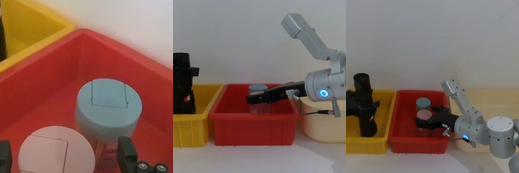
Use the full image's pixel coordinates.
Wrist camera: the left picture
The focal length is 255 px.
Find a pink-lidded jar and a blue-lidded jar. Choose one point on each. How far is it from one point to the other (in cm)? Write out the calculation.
Pink-lidded jar: at (56, 162), depth ≈ 15.7 cm
Blue-lidded jar: at (108, 102), depth ≈ 19.4 cm
Offset in the image plane ≈ 5.4 cm
Depth offset = 19.4 − 15.7 = 3.7 cm
Total distance = √(offset in the image plane² + depth offset²) = √(5.4² + 3.7²) = 6.5 cm
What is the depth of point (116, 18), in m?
0.276
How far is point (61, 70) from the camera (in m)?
0.289
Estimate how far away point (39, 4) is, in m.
0.341
